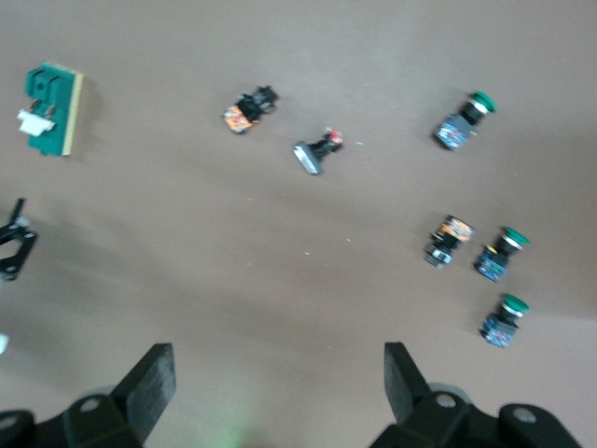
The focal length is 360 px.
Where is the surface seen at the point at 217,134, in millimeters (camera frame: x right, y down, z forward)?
(-122, -132, 526)

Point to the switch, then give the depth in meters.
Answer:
(52, 110), 0.492 meters

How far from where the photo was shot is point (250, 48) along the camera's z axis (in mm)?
493

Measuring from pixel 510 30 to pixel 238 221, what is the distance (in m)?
0.459

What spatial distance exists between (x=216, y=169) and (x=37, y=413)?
597mm

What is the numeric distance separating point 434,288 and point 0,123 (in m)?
0.710

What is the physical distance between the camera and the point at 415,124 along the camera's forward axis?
50.9cm

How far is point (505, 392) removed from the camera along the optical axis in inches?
24.34

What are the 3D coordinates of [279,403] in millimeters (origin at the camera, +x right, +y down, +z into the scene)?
(-39, 321, 648)

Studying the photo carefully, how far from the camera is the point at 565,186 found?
0.522 metres

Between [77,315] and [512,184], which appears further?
[77,315]

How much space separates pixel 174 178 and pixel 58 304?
1.033 feet

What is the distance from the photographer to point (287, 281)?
58.3 centimetres

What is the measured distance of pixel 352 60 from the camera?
491 millimetres

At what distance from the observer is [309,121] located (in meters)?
0.515

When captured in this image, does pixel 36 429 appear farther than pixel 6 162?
No

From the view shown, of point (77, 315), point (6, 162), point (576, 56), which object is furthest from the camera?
point (77, 315)

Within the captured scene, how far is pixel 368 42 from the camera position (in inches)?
19.07
